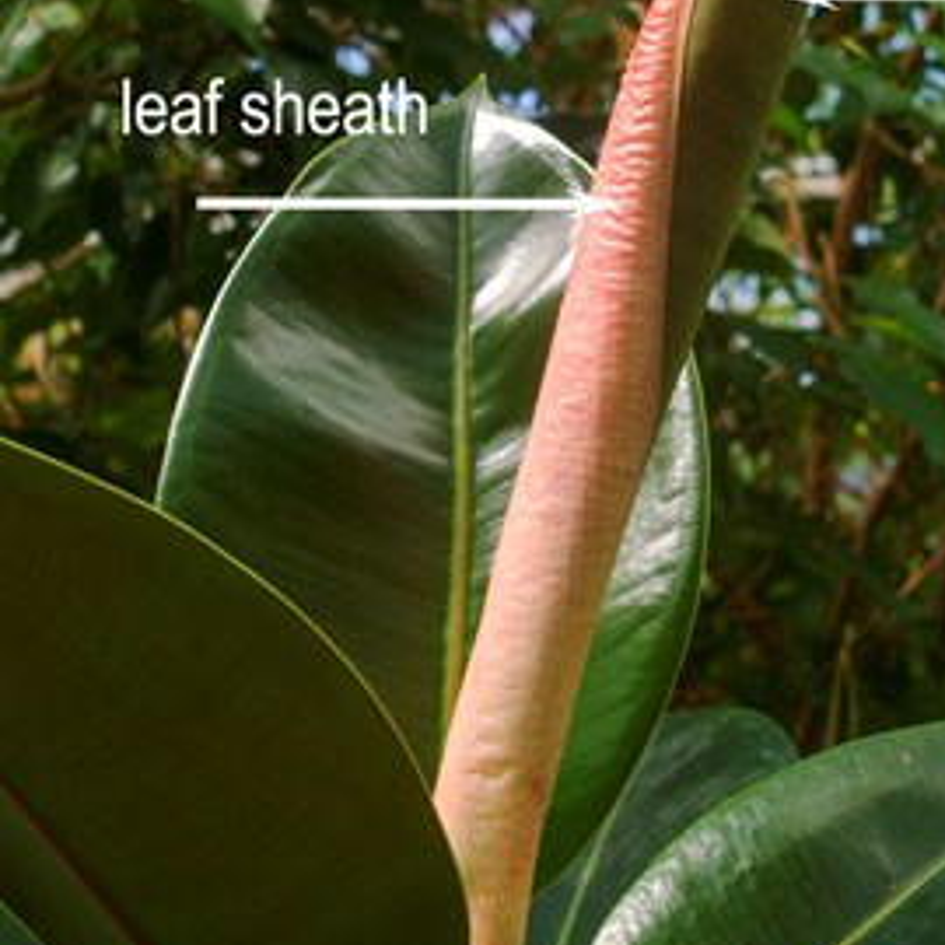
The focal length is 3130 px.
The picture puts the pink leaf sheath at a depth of 36.5 centimetres.
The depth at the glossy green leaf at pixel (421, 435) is 42.1 centimetres.
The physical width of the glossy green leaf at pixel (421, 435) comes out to 6.8 centimetres.
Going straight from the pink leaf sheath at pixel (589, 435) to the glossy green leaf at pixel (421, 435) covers 6.1 centimetres.
